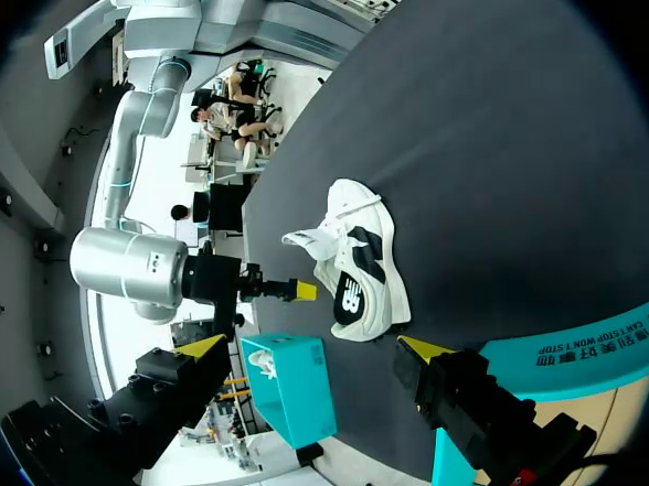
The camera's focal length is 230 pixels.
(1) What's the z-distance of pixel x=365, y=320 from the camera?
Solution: Pixel x=365, y=320 is at a depth of 32.3 centimetres.
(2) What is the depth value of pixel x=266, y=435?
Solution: Looking through the camera, pixel x=266, y=435 is about 204.4 centimetres away.
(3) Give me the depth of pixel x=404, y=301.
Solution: From where the picture was taken, pixel x=404, y=301 is about 35.1 centimetres away.
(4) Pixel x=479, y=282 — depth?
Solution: The camera depth at pixel x=479, y=282 is 25.3 centimetres.
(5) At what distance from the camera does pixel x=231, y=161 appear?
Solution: The camera sees pixel x=231, y=161 at a depth of 312.1 centimetres.
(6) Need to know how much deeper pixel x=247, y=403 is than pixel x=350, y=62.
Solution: In this image, pixel x=247, y=403 is behind pixel x=350, y=62 by roughly 224.6 centimetres.
